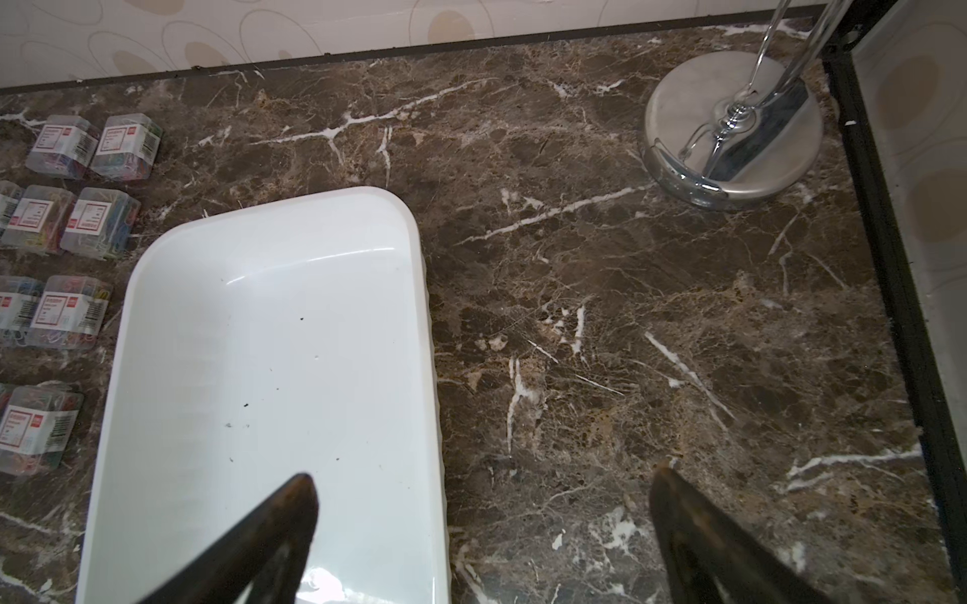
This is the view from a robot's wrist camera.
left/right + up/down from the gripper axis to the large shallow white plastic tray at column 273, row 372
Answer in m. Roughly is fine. left by 0.20; down by 0.11
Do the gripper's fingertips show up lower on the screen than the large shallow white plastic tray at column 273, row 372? yes
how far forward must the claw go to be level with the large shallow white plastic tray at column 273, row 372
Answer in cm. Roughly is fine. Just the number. 19
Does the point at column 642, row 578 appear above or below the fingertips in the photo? below
